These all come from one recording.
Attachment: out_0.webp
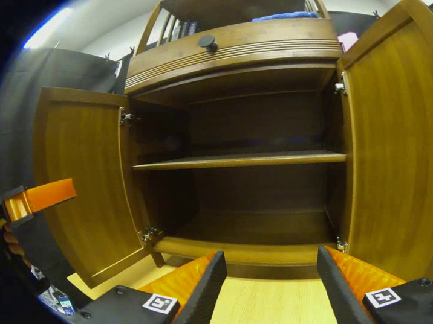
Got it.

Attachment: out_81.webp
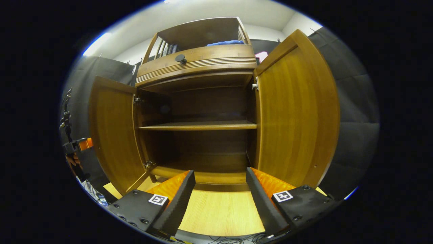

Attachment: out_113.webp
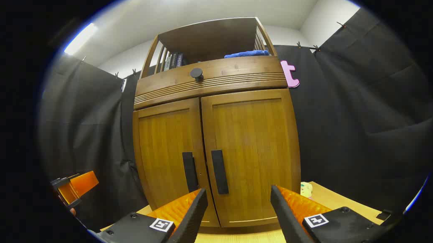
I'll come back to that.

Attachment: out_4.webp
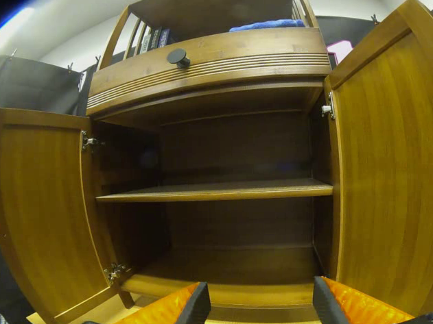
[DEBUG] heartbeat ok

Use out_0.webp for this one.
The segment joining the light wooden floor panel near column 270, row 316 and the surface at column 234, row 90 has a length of 28.5 in.
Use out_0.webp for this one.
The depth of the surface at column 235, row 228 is 24.9 in.
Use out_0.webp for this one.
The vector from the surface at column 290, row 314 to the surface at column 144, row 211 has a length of 20.6 in.
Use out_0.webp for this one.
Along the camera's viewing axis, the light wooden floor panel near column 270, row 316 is 11.6 in out.
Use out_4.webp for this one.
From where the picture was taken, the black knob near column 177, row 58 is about 15.4 in away.
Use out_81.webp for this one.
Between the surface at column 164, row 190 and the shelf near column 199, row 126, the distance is 13.2 in.
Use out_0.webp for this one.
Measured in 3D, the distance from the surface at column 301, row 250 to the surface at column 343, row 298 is 17.0 in.
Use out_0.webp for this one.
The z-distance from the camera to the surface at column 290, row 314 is 11.3 in.
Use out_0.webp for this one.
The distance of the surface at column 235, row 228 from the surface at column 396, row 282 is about 24.2 in.
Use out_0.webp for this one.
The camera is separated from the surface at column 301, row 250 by 16.4 in.
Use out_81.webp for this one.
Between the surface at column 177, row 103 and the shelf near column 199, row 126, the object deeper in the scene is the surface at column 177, row 103.
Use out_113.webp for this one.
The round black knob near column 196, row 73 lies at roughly 15.8 in from the camera.
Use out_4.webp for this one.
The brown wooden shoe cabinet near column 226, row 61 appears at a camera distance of 15.9 in.
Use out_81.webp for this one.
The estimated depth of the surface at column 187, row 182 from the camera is 4.2 in.
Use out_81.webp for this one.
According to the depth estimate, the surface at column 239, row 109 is 27.3 in from the camera.
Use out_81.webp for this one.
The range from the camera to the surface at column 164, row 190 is 3.3 in.
